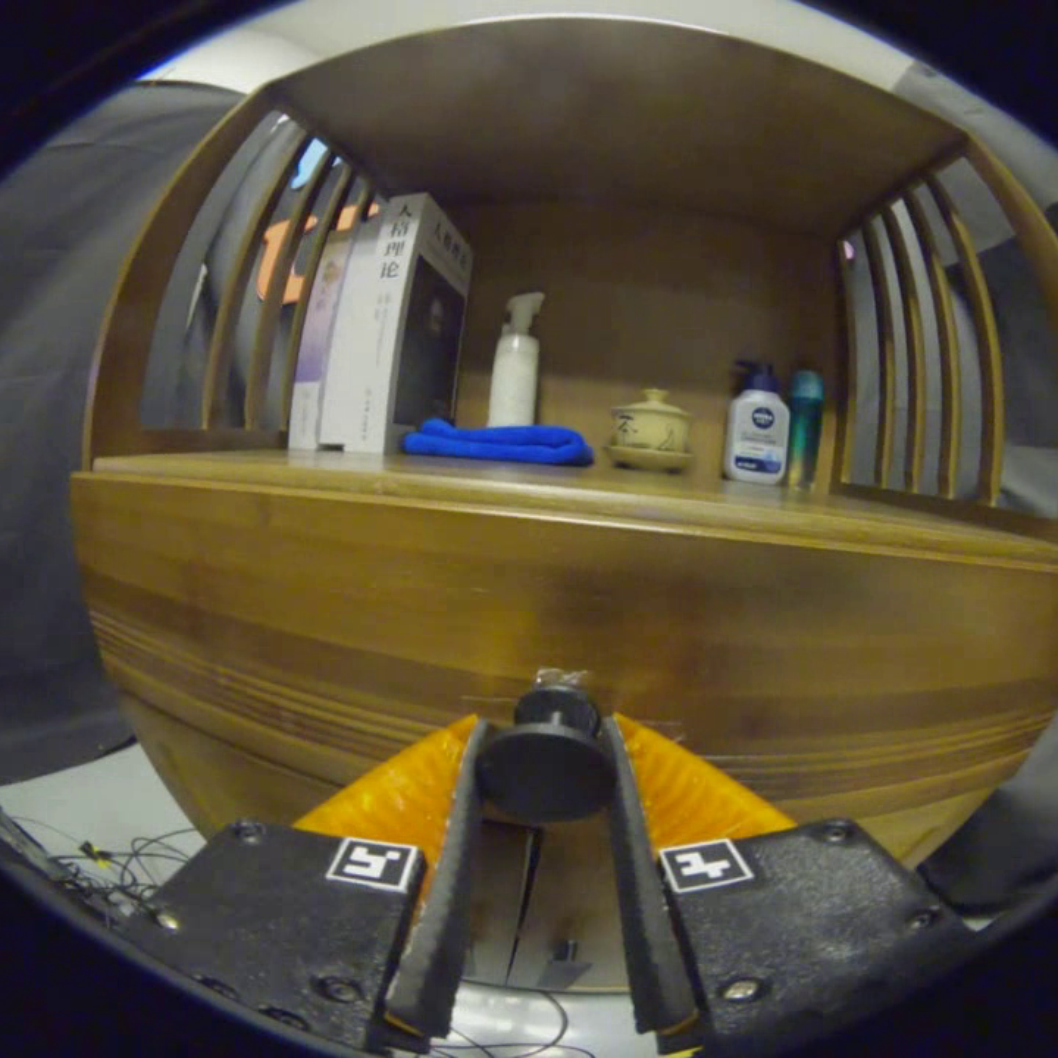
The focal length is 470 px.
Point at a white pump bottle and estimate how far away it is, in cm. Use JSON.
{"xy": [757, 426], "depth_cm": 42.3}
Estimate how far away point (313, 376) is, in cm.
33.8
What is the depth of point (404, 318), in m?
0.328
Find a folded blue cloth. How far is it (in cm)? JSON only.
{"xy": [500, 441], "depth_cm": 34.8}
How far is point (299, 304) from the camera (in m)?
0.326
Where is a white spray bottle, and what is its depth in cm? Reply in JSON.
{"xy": [515, 365], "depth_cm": 42.8}
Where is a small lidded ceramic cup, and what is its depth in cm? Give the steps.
Location: (650, 429)
Endpoints: (611, 424), (690, 433)
Apparent size = √((690 - 611)² + (433 - 424)²) = 80 px
Real size ≈ 7.2 cm
Distance from the camera = focal length × real size / apparent size = 470 × 7.2 / 80 = 42.3 cm
